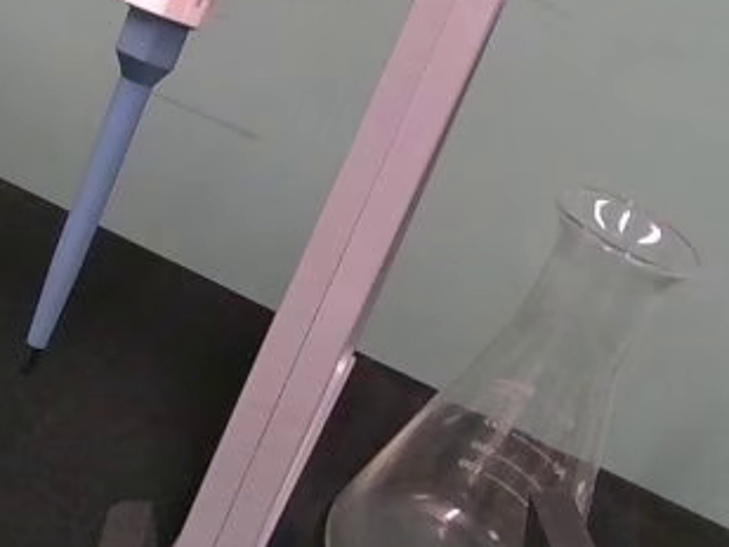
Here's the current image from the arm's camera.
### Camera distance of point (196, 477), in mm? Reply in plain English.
From the viewpoint of this photo, point (196, 477) is 339 millimetres away.

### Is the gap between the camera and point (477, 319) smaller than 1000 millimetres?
yep

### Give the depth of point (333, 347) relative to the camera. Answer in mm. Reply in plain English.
Point (333, 347) lies at roughly 258 millimetres from the camera.

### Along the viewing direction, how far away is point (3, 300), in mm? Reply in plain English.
In camera coordinates, point (3, 300) has a depth of 380 millimetres.

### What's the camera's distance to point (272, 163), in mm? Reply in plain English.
Point (272, 163) sits 709 millimetres from the camera.

